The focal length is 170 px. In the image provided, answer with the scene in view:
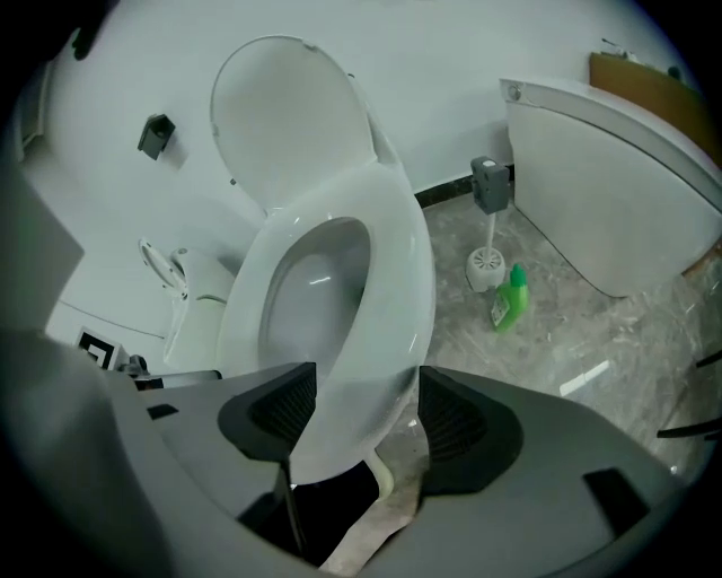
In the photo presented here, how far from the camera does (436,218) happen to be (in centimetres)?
70.1

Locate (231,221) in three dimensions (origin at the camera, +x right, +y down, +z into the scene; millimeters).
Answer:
(-734, -350, 796)

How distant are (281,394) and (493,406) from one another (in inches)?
3.25

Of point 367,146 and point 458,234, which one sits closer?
point 367,146

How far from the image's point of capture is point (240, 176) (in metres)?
0.332

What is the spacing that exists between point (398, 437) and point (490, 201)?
59.5 cm

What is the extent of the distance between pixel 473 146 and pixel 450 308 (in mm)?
668

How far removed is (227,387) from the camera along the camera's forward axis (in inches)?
1.99

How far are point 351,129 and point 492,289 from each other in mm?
555

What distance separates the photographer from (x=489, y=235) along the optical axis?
34.6 centimetres

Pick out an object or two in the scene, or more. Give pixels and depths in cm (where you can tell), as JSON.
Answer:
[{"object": "toilet brush", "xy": [487, 260], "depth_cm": 41.0}, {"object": "seat", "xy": [395, 295]}]

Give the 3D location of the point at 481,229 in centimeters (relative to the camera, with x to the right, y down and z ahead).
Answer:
(46.1, -20.9, 56.6)

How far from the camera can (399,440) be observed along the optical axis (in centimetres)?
35.9

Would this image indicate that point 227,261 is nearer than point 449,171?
No

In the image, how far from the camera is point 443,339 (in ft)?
1.471

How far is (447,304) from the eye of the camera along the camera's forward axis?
49.7 cm

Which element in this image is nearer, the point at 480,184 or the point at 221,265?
the point at 480,184

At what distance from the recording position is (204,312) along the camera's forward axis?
25.98 inches
